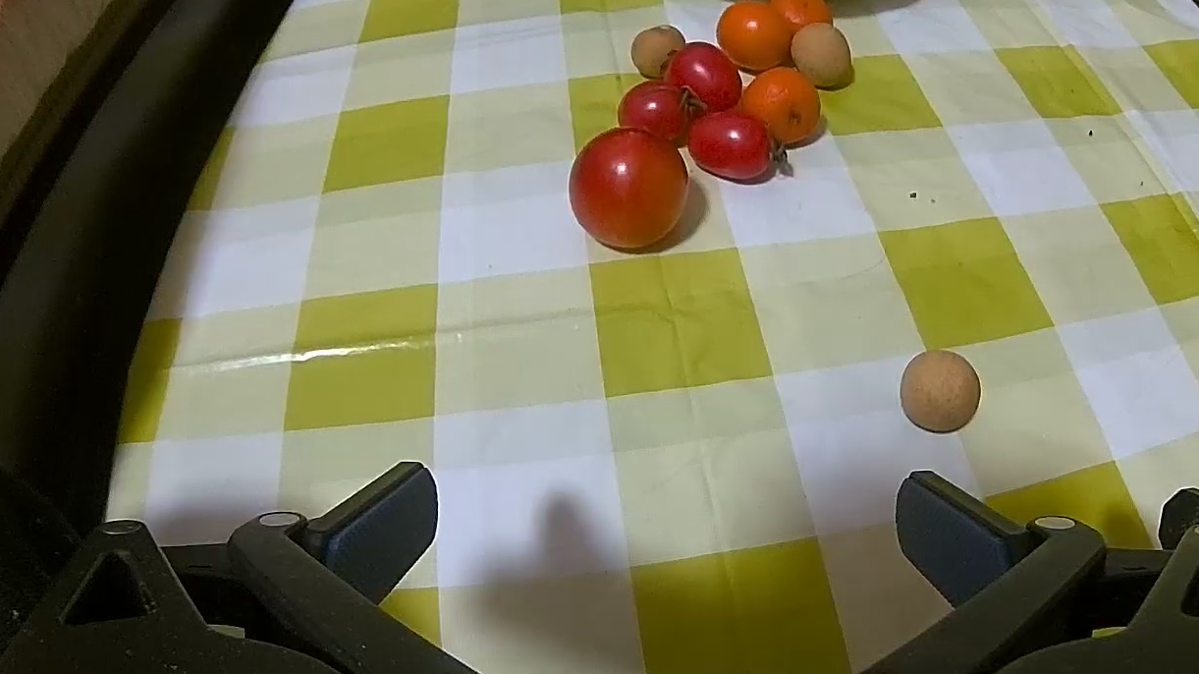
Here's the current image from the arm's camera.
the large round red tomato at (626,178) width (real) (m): 0.040
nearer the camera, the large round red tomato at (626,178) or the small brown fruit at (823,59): large round red tomato
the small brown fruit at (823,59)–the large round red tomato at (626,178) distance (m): 0.127
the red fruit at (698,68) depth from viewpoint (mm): 295
